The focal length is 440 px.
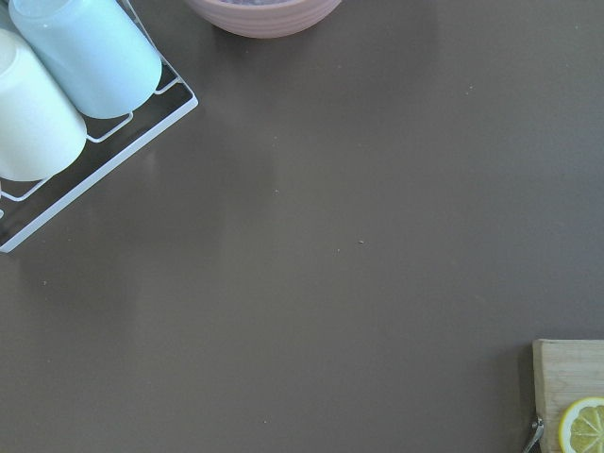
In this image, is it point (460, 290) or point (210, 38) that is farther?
point (210, 38)

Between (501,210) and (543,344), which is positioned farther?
(501,210)

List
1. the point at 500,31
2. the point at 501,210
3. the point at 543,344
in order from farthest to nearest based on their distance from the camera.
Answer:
the point at 500,31 → the point at 501,210 → the point at 543,344

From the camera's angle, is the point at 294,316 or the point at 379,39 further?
the point at 379,39

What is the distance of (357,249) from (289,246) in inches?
2.41

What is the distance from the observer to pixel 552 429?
345 mm

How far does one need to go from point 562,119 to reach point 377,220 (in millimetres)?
203

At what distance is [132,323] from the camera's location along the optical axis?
385mm

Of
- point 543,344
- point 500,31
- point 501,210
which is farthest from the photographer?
point 500,31

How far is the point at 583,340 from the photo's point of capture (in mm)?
364

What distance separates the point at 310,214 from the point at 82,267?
0.693 feet

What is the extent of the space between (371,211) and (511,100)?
0.175m

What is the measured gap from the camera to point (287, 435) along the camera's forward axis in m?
0.366

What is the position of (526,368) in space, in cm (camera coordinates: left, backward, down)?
(-19.0, -37.3, 11.9)

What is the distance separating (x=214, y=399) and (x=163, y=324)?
0.257 ft

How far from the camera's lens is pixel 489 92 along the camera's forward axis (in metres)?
0.420

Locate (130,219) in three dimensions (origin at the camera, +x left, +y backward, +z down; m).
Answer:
(0.157, -0.403, -0.009)

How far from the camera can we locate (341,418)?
0.368m

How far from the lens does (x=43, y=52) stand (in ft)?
0.906

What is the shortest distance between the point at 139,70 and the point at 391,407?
330 mm

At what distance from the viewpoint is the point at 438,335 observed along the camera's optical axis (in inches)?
14.92

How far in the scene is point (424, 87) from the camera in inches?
16.61

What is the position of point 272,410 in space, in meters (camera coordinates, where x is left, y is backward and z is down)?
(0.025, -0.370, 0.152)
